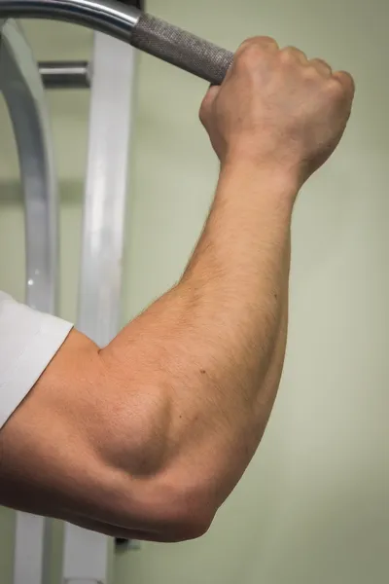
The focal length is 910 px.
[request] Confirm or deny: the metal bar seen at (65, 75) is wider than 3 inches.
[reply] Nope.
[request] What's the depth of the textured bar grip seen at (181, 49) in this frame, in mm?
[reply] The textured bar grip seen at (181, 49) sits about 724 millimeters away.
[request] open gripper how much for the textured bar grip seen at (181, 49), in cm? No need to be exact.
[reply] I'd put it at 3 centimeters.
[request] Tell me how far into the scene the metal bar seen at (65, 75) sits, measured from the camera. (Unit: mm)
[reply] Approximately 1047 millimeters.
